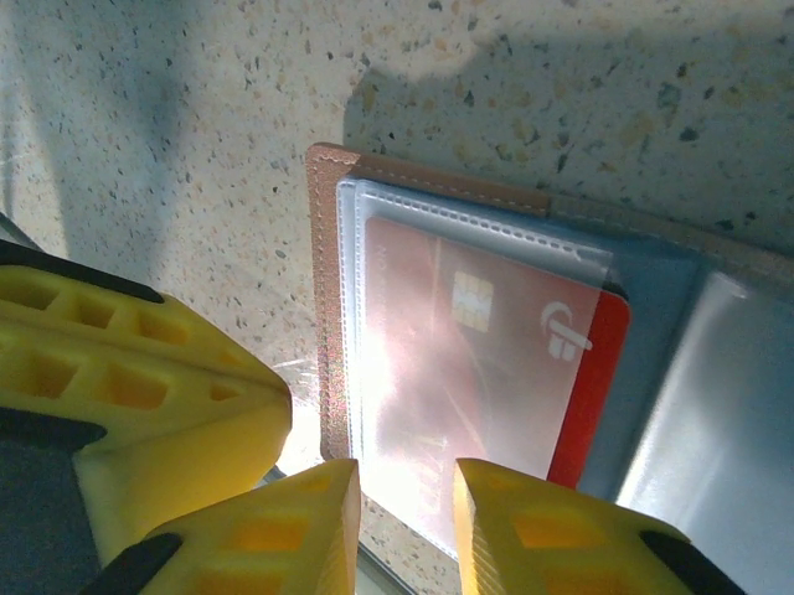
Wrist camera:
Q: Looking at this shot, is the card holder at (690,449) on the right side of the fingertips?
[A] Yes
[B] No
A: A
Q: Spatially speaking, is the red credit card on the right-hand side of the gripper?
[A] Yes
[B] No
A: A
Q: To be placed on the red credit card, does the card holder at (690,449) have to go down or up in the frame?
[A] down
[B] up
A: B
